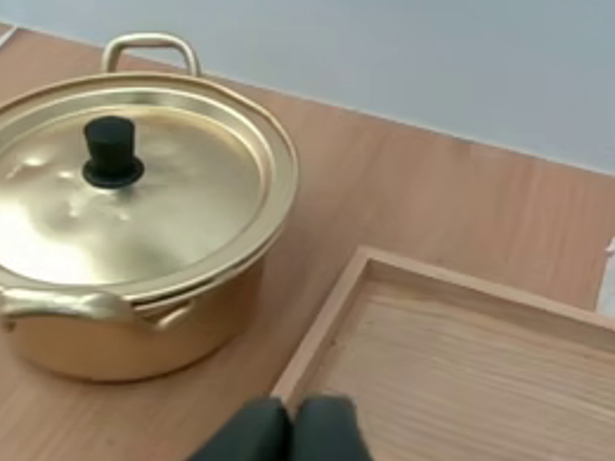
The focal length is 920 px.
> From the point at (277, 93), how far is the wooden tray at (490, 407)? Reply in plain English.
The actual distance between the point at (277, 93) and the wooden tray at (490, 407) is close to 29.3 centimeters.
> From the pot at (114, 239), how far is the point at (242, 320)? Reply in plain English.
The actual distance between the pot at (114, 239) and the point at (242, 320) is close to 8.2 centimeters.
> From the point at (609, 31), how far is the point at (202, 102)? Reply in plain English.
The actual distance between the point at (609, 31) and the point at (202, 102) is close to 23.1 centimeters.
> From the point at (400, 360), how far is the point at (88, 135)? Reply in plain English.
The actual distance between the point at (400, 360) and the point at (88, 135) is close to 17.6 centimeters.
